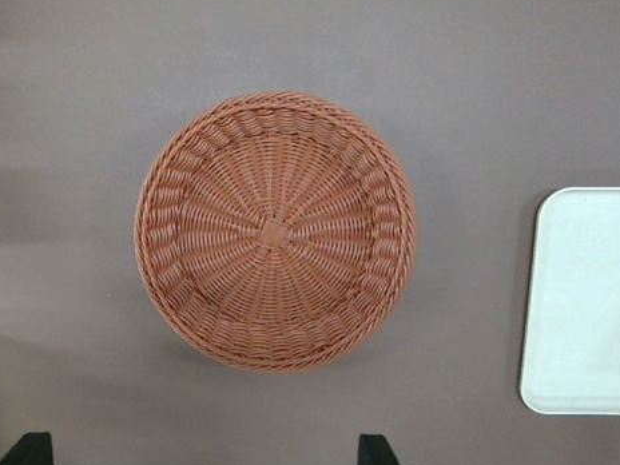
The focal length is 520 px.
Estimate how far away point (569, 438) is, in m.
0.622
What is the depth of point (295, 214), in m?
0.573
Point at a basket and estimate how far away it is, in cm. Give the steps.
Position in the image: (275, 221)
Opposite edges: (135, 231), (414, 231)
Size in pixels = 414 - 135 = 279 px
Physical size: about 28.8 cm
Distance from the camera = focal length * physical size / size in pixels = 520 * 28.8 / 279 = 53.7 cm
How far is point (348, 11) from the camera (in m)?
0.547
